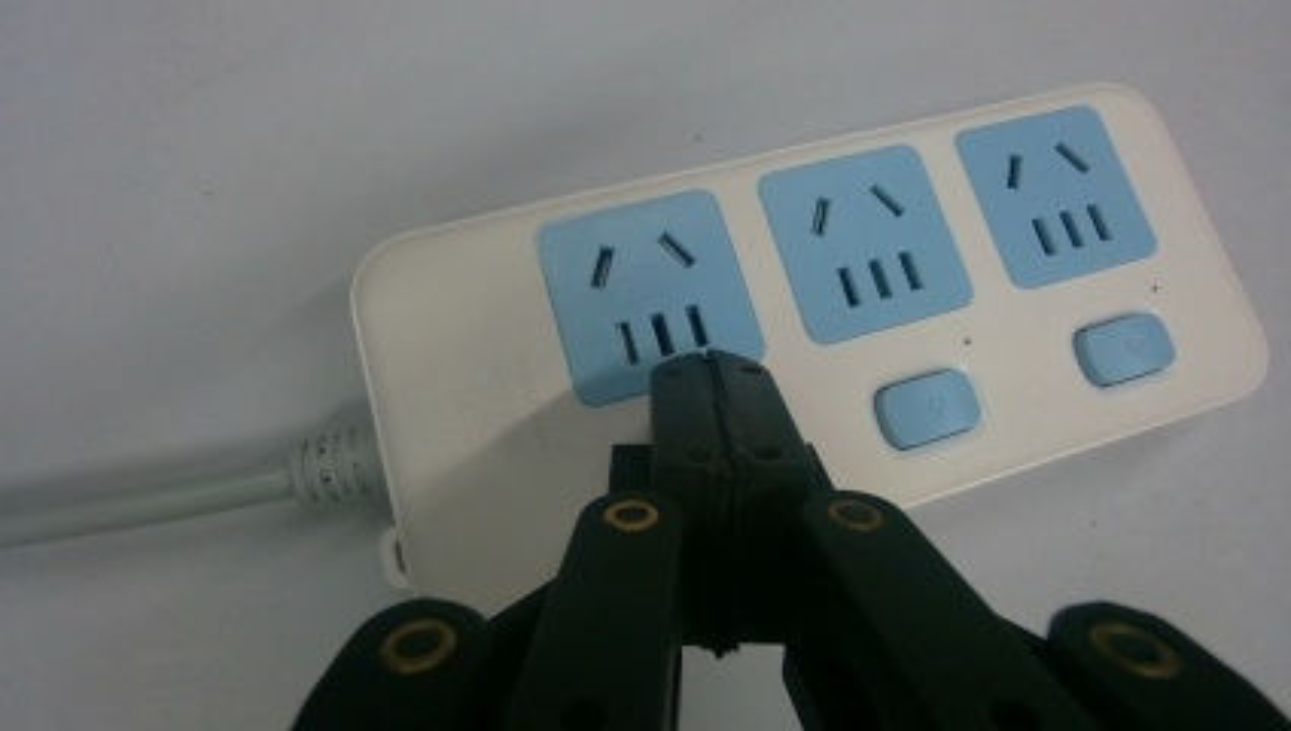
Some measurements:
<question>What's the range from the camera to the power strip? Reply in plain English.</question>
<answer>The power strip appears at a camera distance of 12.5 cm.</answer>
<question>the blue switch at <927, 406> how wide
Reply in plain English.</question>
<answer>The real width of the blue switch at <927, 406> is roughly 1.1 cm.</answer>
